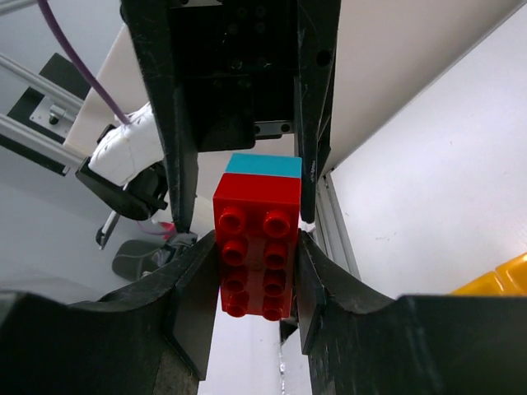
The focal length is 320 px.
Prompt: Is the red lego at (257, 207) narrow enough for a 1.6 cm grip?
A. Yes
B. No
Response: B.

Prompt: The red lego at (257, 207) needs to end up where the teal-blue brick at (244, 164) is; how far left/right, up/down and forward/back should it go by the camera's axes? No need to be exact.
Response: 1 cm to the left, 2 cm up and 2 cm forward

